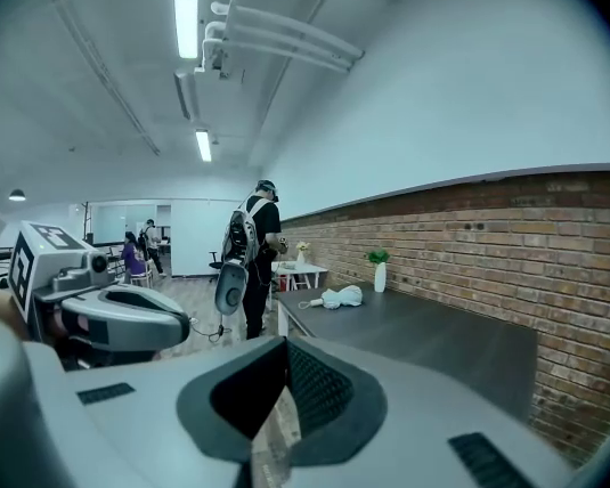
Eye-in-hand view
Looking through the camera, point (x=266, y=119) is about 264 cm away.
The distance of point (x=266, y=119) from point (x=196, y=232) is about 309 cm.
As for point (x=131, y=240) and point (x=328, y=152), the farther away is point (x=131, y=240).
